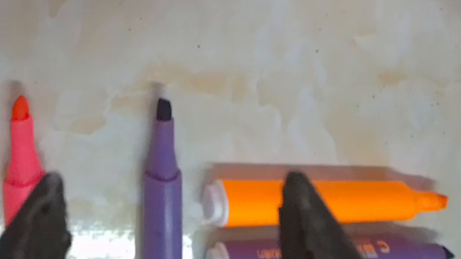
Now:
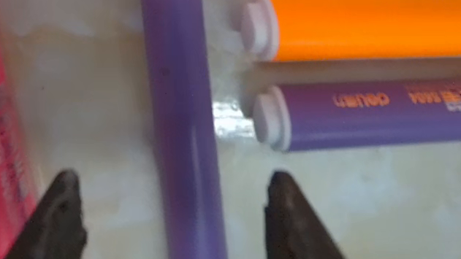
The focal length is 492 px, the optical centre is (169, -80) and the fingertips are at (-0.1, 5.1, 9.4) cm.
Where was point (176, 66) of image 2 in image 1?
[163, 231]
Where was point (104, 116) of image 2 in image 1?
out of view
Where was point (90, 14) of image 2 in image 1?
[107, 190]
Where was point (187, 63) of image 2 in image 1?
[170, 229]
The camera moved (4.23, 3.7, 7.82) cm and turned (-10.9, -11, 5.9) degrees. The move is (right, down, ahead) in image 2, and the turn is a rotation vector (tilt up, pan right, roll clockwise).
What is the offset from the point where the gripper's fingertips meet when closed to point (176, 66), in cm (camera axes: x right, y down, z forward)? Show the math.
Match in image 1: (163, 231)
Lens distortion: small
With the camera's turn undone = (163, 231) rotated by (10.9, 11, -5.9) degrees = (280, 112)
Shift in x = 280 - 176 = 104 px
Pixels from centre = 280 - 169 = 111 px
Depth = (focal length * move right - pixels from centre * move ahead) / shift = (492 * 4.23 - 111 * 7.82) / 104 = (2081.16 - 868.02) / 104 = 1213.14 / 104 = 11.7 cm
Right of the camera ≈ 0.2 cm
Down from the camera ≈ 3.2 cm
From the fingertips = (right, down, depth) - fingertips = (0.2, 3.2, 11.7) - (-0.1, 5.1, 9.4) = (0.3, -1.9, 2.3) cm
Between the fingers? no
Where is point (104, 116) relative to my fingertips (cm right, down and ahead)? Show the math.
Match in image 1: out of view, so can't triangulate
Depth ≈ 12.8 cm
Right of the camera ≈ -1.7 cm
Down from the camera ≈ 4.8 cm
From the fingertips = (right, down, depth) - fingertips = (-1.7, 4.8, 12.8) - (-0.1, 5.1, 9.4) = (-1.6, -0.3, 3.4) cm
Between the fingers? no
